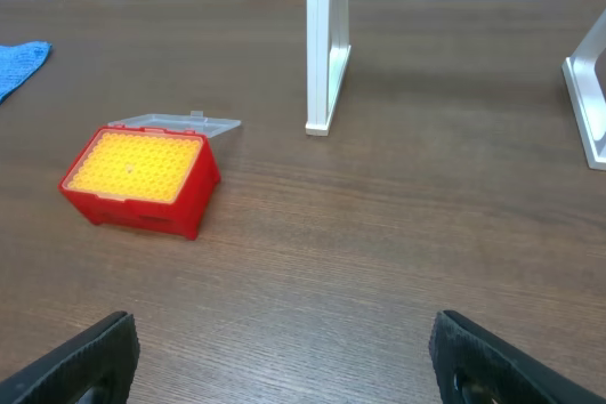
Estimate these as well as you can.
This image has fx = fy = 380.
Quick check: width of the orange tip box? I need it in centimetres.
13.5cm or so.
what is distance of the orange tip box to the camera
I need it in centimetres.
I'd say 33.9cm.
